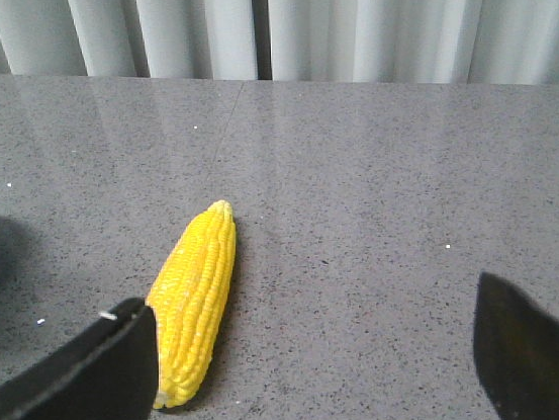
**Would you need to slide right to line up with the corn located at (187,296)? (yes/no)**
no

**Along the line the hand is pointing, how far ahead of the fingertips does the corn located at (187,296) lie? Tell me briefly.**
Looks like 17.6 cm.

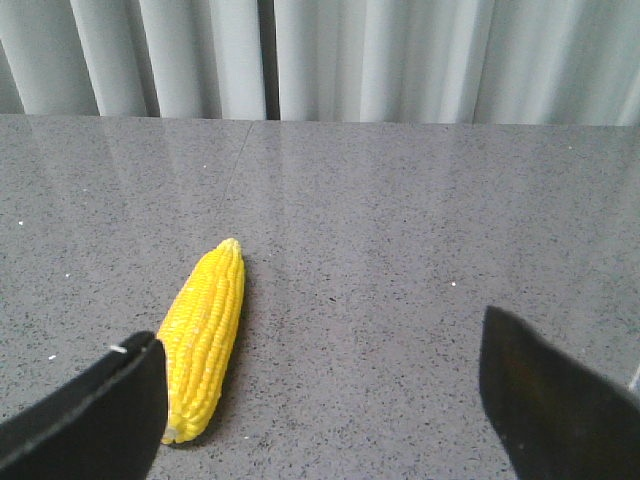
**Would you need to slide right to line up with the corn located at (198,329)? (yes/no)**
no

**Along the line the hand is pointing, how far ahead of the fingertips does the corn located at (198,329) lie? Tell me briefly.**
Looks like 17.9 cm.

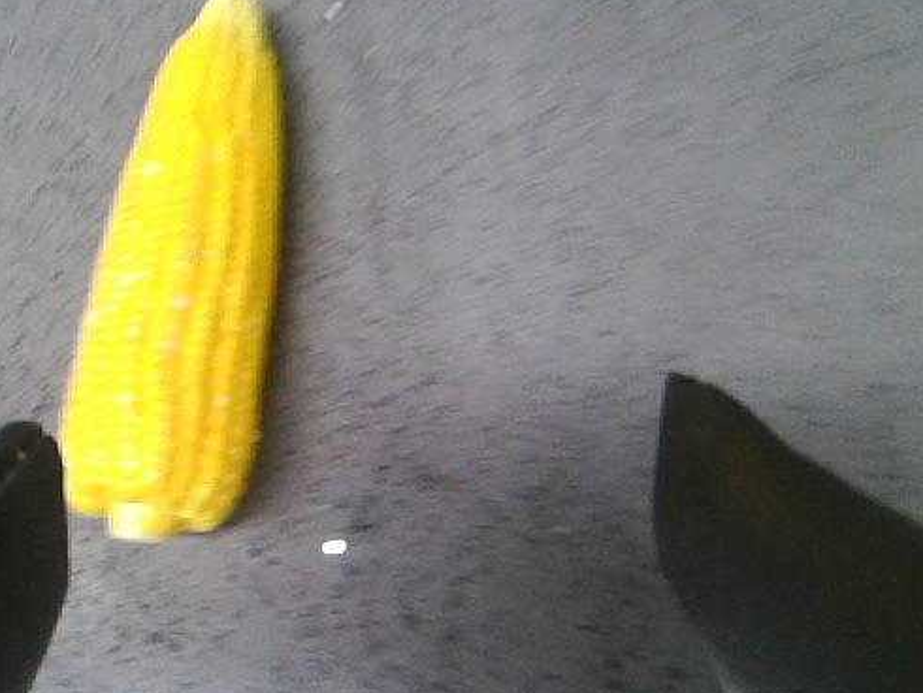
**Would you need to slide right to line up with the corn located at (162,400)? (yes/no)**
no

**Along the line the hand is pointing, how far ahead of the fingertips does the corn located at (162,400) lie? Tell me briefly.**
Looks like 10.6 cm.

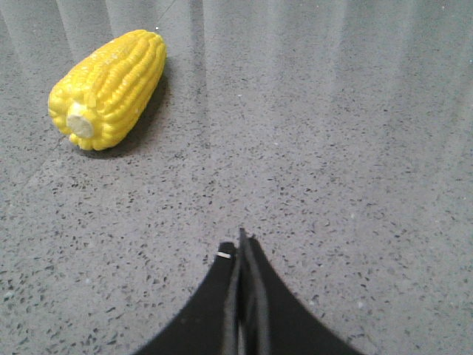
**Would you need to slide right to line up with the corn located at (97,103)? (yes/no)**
no

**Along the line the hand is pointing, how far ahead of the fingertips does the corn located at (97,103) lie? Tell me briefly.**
Looks like 11.8 cm.

